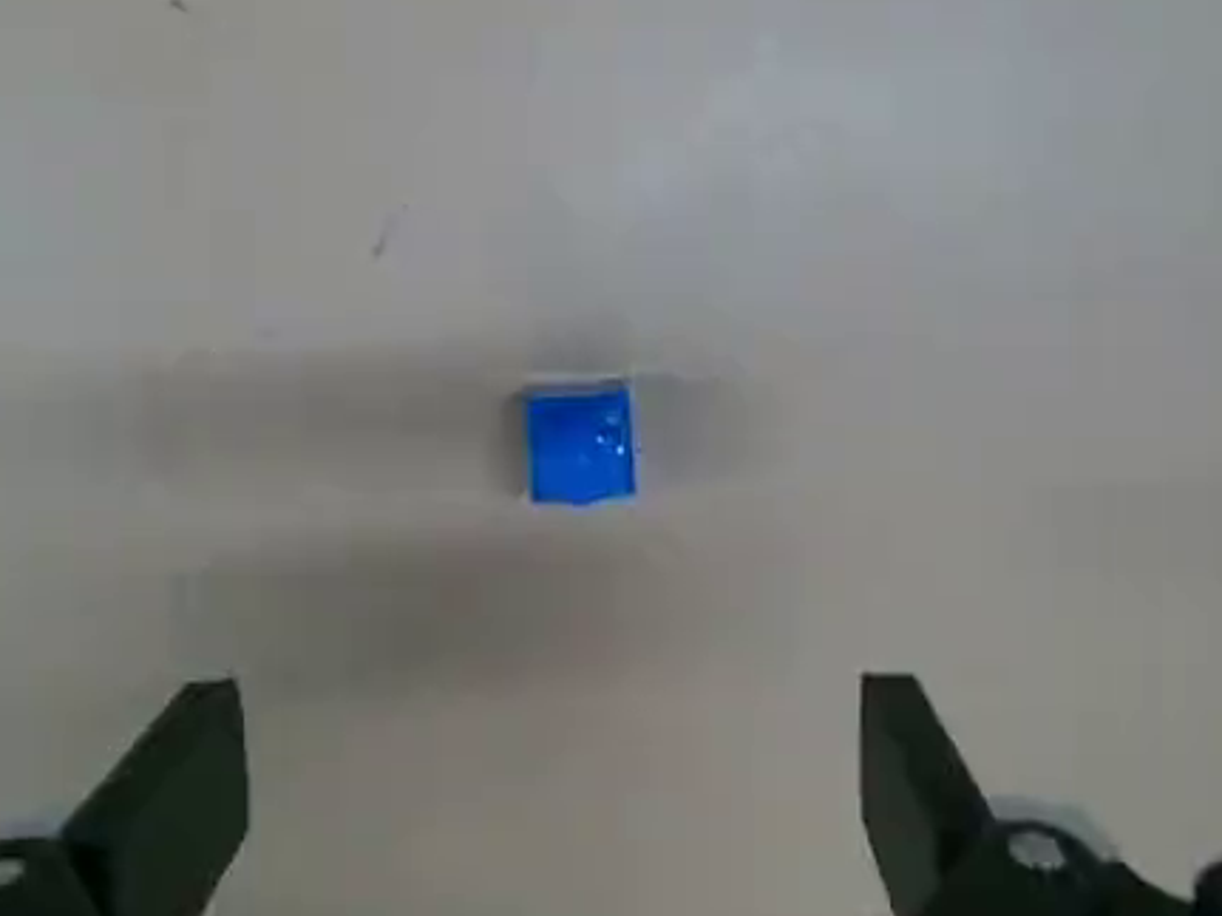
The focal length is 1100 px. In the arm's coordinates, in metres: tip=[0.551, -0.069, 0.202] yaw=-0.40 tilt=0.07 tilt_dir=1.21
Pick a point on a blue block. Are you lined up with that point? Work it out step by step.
Blue block: at (576, 426)
Where the gripper would land: (596, 469)
Offset right in the image: about -0.005 m
Offset up in the image: about 0.012 m
Image right, in the arm's axes = (cos(yaw), sin(yaw)) = (cos(-0.40), sin(-0.40)) = (0.921, -0.389)
Image up, in the arm's axes = (-sin(yaw), cos(yaw)) = (0.389, 0.921)
Move = offset right * image right + offset up * image up = -0.005 * (0.921, -0.389) + 0.012 * (0.389, 0.921) = (0.000, 0.013) m
Target = tip + move = (0.551, -0.069) + (0.000, 0.013) = (0.551, -0.056) m
Length of the move = sqrt(0.000^2 + 0.013^2) = 0.013 m
Lined up (within 0.02 m)? 0.013 < 0.02, so yes
